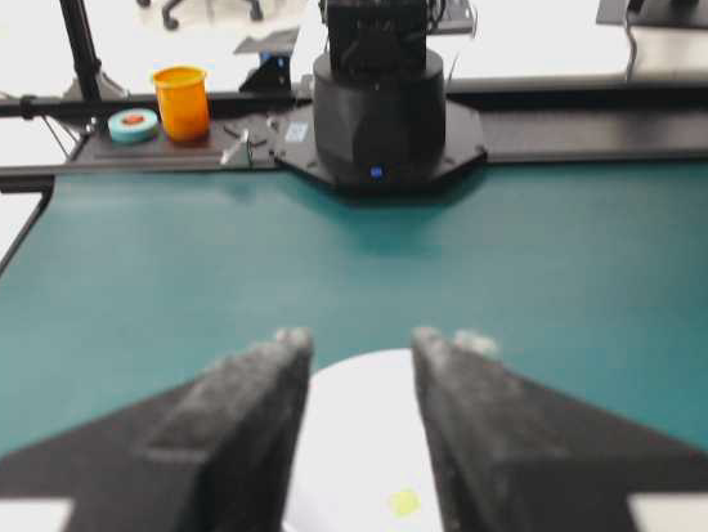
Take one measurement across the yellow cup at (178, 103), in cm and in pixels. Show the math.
Real size ≈ 4.7 cm
Edges: (159, 105), (206, 102)
Size in the image = √((206 - 159)² + (105 - 102)²) = 47 px
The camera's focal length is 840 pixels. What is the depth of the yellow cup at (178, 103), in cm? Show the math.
Depth = focal length · real size / size in the image = 840 · 4.7 / 47 = 84.0 cm
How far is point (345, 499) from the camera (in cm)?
45.0
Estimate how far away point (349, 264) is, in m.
0.678
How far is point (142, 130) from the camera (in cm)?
87.0
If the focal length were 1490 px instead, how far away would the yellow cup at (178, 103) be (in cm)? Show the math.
Depth = focal length · real size / size in the image = 1490 · 4.7 / 47 = 149.0 cm
